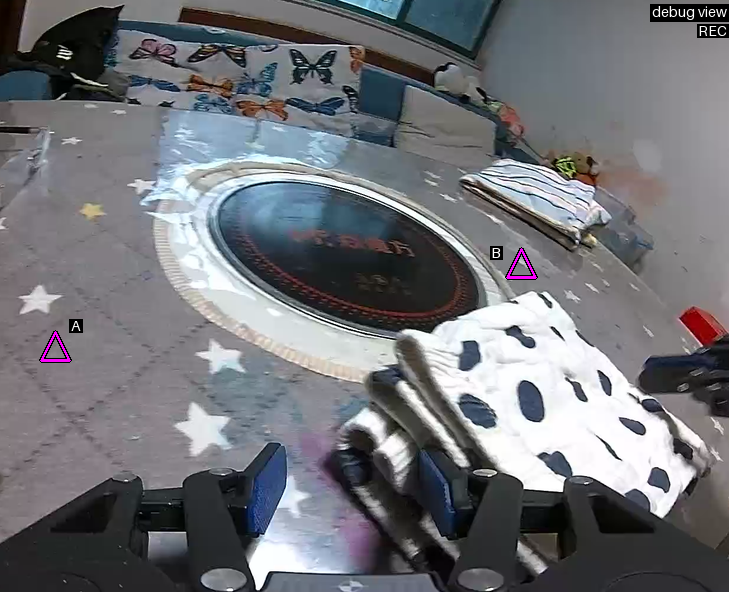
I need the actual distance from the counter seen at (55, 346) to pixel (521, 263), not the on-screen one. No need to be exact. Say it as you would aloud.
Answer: Forty-five centimetres.
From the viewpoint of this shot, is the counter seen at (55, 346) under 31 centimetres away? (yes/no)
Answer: Yes.
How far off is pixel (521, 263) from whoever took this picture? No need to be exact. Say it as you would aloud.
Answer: Forty-eight centimetres.
